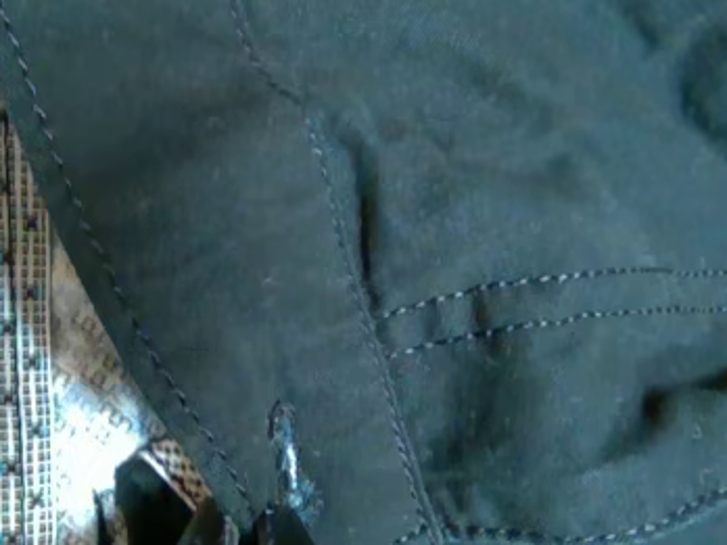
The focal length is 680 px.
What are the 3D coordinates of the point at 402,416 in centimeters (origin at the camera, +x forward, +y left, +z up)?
(11.9, -0.6, -2.5)

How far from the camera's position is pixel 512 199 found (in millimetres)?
136

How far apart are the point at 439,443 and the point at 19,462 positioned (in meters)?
0.071

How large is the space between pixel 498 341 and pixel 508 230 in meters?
0.021

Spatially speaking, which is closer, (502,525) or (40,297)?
(40,297)

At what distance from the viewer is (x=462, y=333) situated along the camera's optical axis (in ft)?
0.422

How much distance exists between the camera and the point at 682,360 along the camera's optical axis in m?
0.155

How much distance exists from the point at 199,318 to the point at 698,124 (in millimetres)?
122

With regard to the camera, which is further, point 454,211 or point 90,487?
point 454,211

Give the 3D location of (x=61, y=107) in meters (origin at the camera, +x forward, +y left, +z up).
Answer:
(0.095, 0.044, 0.024)

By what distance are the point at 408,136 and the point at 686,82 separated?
72 millimetres

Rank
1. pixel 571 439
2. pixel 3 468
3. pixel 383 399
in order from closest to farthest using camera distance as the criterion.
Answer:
pixel 3 468, pixel 383 399, pixel 571 439

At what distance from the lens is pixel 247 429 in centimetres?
10.0

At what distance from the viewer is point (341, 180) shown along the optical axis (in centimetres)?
12.0

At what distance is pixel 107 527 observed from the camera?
9.3 centimetres

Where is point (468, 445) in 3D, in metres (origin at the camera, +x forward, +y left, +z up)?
(0.126, -0.019, -0.031)

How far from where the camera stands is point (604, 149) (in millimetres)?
148

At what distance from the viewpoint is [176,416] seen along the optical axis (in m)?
0.095

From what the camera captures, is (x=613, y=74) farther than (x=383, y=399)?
Yes

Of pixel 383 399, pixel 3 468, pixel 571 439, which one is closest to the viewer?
pixel 3 468

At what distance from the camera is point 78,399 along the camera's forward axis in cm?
9.3

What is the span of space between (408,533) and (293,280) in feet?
0.151

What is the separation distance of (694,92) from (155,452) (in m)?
0.138
